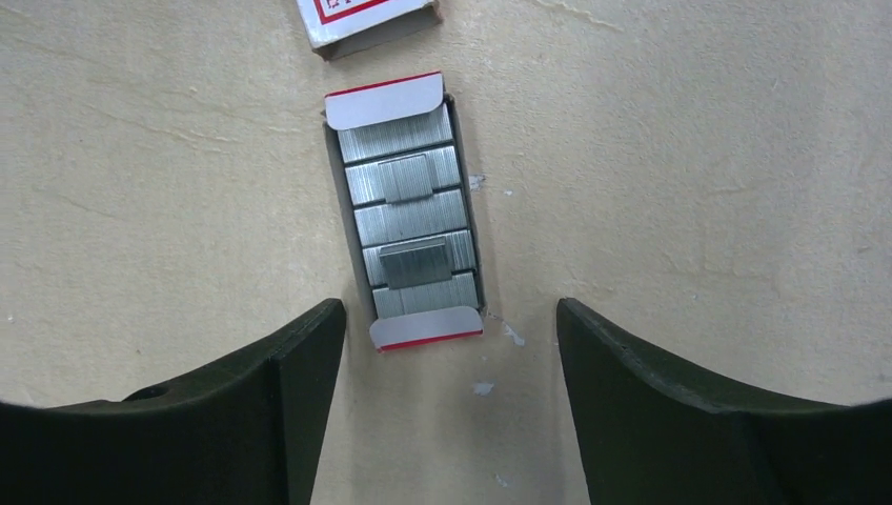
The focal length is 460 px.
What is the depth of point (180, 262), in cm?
15.5
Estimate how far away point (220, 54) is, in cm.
14.3
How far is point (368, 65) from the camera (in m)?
0.14
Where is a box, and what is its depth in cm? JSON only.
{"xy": [391, 120], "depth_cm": 13.0}
